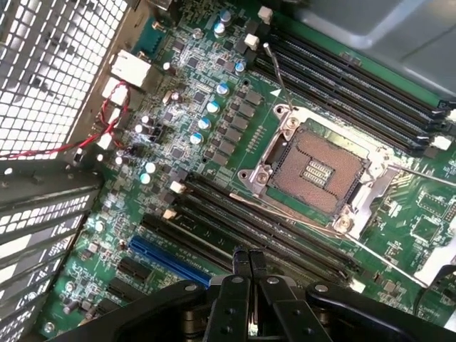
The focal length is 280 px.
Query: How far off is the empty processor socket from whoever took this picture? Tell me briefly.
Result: About 210 millimeters from the camera.
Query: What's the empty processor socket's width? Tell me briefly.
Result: Close to 58 millimeters.
